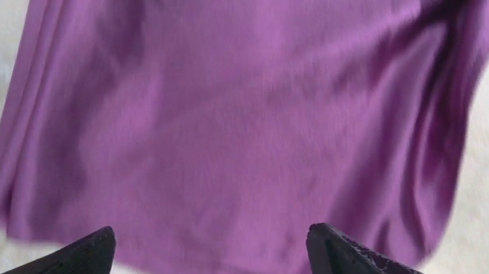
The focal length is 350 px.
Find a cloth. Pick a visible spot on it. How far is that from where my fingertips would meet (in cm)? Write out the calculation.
Where the fingertips would meet: pixel (216, 232), depth ≈ 14.8 cm
Cloth: pixel (235, 111), depth ≈ 19.2 cm
Ahead = object depth - fingertip depth = 19.2 - 14.8 = 4.4 cm
Right of the fingertips ≈ 0.8 cm
Down from the fingertips ≈ -6.0 cm
Straight-line distance = sqrt(ahead^2 + right^2 + down^2) = sqrt(4.4^2 + 0.8^2 + (-6.0)^2) = 7.5 cm
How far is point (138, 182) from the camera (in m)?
0.197
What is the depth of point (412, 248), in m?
0.232
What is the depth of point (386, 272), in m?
0.095
